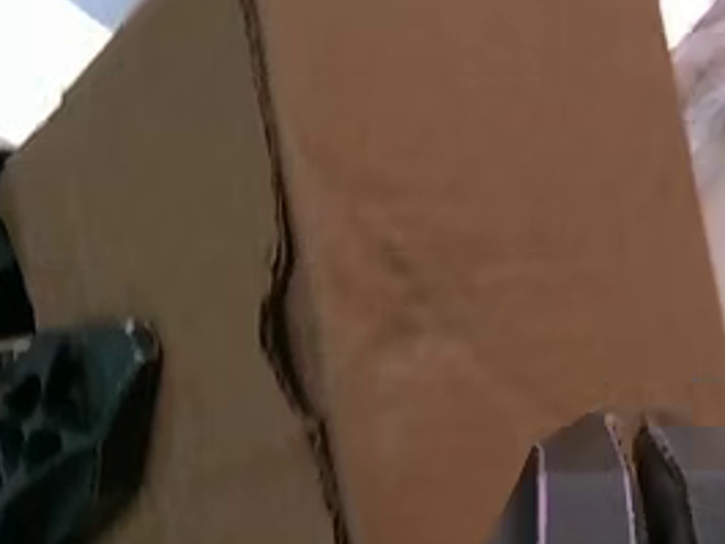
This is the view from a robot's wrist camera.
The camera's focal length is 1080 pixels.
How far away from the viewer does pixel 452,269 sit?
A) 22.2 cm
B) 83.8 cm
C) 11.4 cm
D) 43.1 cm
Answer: C
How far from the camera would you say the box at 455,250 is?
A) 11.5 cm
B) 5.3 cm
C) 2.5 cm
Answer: A
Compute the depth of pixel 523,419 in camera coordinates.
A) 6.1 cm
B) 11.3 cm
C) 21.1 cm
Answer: B
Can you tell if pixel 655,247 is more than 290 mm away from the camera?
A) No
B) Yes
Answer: A
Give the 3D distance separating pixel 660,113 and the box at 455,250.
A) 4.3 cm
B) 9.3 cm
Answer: A
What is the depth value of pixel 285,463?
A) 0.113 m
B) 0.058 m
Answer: A
